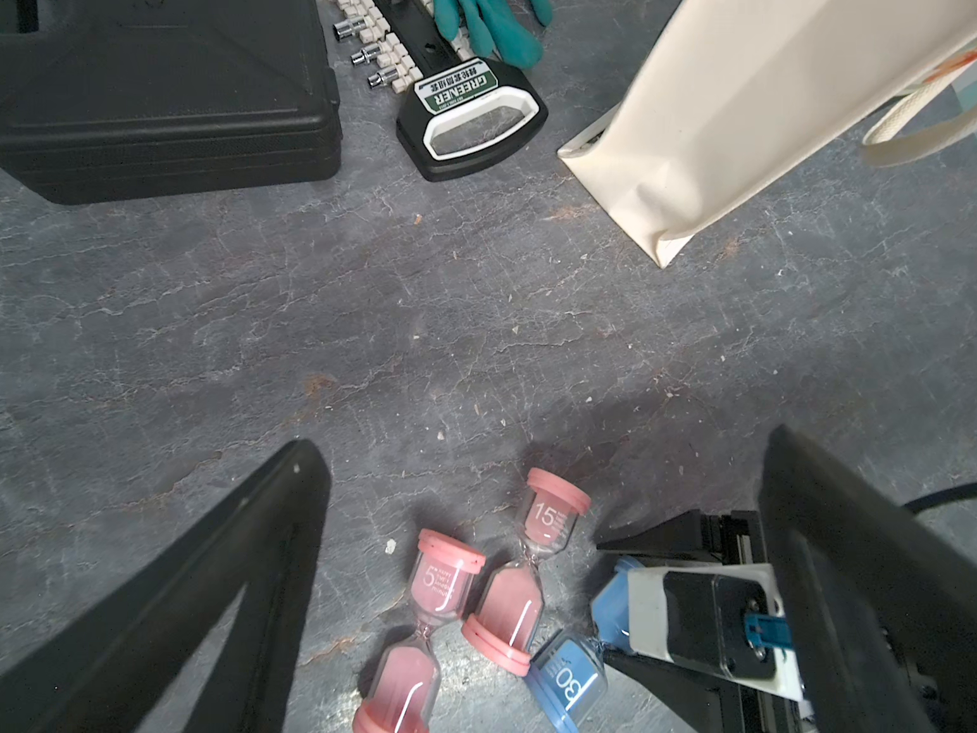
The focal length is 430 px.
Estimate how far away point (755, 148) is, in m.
0.260
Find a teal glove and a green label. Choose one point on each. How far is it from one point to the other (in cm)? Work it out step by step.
Teal glove: at (494, 30), depth ≈ 36.7 cm
Green label: at (469, 80), depth ≈ 35.1 cm
Offset in the image plane ≈ 5.5 cm
Depth offset = 36.7 - 35.1 = 1.6 cm
Total distance = √(offset in the image plane² + depth offset²) = √(5.5² + 1.6²) = 5.7 cm
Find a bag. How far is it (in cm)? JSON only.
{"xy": [781, 56], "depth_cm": 22.4}
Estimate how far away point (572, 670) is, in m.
0.253
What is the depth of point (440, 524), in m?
0.294
